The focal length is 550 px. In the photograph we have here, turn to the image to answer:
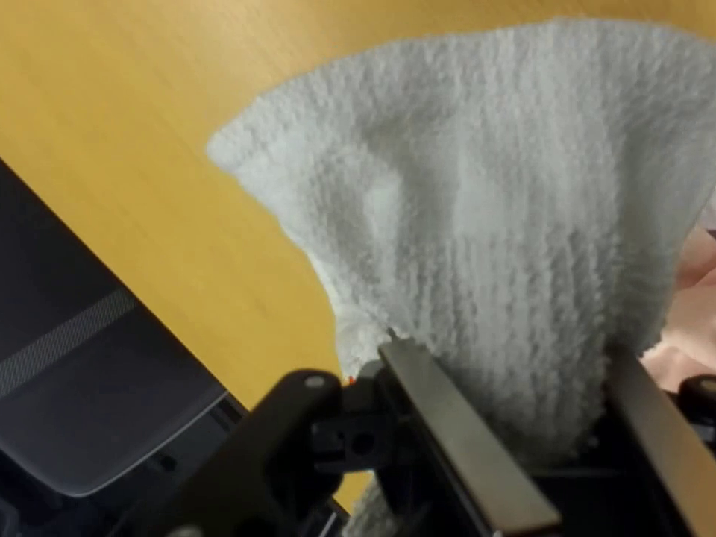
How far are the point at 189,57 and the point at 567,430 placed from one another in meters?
0.437

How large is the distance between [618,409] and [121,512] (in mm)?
3835

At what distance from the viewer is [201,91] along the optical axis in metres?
0.463

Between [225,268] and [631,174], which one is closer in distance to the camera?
[631,174]

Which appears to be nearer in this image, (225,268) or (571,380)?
(571,380)

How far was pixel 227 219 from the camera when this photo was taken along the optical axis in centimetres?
52.1

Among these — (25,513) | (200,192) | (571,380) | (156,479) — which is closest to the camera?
(571,380)

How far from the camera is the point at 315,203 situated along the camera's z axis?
0.420ft

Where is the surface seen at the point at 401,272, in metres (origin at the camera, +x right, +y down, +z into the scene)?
(0.010, 0.001, 0.121)

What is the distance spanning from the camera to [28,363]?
652 millimetres

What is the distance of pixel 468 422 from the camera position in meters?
0.096

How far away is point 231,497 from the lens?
8.3 centimetres

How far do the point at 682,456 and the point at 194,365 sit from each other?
0.645 meters

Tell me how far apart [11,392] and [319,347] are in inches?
14.39

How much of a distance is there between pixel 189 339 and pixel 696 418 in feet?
1.937

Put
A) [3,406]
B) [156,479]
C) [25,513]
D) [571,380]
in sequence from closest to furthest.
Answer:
[571,380] < [3,406] < [25,513] < [156,479]

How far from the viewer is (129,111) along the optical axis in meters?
0.512

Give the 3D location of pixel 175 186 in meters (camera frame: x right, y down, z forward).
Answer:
(-0.173, -0.078, 0.532)

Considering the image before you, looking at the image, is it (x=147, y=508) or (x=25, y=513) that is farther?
(x=147, y=508)

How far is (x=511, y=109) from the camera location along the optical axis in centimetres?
11.8

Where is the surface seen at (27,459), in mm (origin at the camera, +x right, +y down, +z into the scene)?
(-355, 206, 610)

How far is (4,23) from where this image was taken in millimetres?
530

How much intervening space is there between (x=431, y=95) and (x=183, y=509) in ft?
0.309
